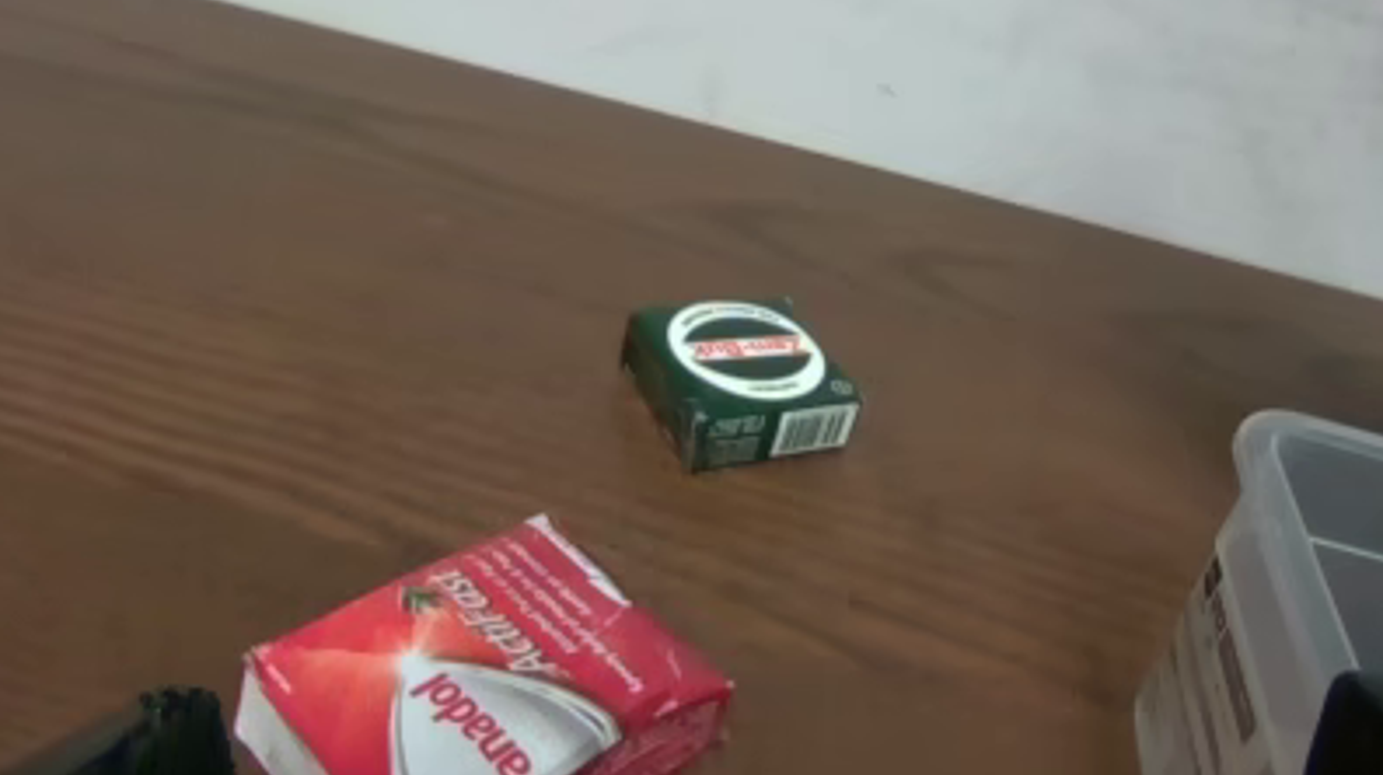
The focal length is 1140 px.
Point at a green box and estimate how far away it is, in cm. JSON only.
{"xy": [749, 392], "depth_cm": 37.3}
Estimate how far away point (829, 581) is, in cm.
34.9
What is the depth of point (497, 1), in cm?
59.5
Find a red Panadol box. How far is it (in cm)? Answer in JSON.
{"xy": [483, 703], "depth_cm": 24.1}
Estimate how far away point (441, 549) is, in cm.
32.4
